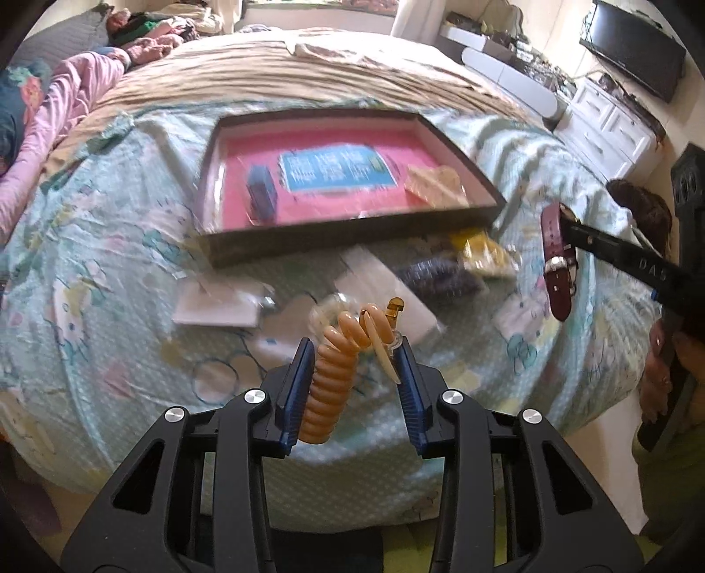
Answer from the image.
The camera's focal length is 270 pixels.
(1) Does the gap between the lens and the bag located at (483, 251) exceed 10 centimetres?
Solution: yep
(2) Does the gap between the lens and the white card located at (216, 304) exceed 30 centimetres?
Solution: nope
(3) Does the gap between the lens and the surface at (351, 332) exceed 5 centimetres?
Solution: yep
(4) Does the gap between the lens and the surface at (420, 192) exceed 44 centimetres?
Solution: nope
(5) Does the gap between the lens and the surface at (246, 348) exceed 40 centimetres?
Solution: nope
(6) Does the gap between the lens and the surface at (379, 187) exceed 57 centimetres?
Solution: nope
